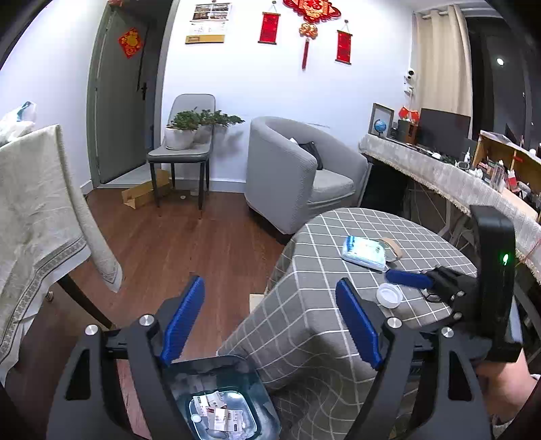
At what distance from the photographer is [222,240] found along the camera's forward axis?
3.840 feet

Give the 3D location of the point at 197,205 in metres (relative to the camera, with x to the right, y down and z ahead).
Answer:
(-0.535, -0.142, 1.489)

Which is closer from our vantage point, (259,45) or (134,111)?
(259,45)

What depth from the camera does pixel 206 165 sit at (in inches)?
60.33

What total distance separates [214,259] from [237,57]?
1.465 m

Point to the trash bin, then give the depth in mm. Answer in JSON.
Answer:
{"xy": [223, 399], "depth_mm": 448}

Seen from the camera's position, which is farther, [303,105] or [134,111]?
[134,111]

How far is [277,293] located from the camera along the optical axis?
28.4 centimetres

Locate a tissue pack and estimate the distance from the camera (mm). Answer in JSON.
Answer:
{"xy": [363, 254], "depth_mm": 297}

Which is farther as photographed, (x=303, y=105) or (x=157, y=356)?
(x=303, y=105)

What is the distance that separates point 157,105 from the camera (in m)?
1.313

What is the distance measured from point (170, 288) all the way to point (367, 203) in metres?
1.597

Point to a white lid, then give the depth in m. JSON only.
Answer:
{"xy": [390, 295], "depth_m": 0.240}

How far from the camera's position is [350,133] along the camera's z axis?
5.190 ft

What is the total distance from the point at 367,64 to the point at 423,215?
4.546 ft

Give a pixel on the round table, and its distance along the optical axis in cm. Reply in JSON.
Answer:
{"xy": [321, 271], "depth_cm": 28.2}

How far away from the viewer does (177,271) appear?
0.909 meters

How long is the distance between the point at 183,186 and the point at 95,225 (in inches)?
55.30

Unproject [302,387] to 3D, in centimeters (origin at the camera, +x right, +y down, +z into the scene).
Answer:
(6.7, 32.4, 31.5)

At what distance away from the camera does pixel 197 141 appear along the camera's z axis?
1371 mm

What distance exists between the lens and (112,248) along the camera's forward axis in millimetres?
944
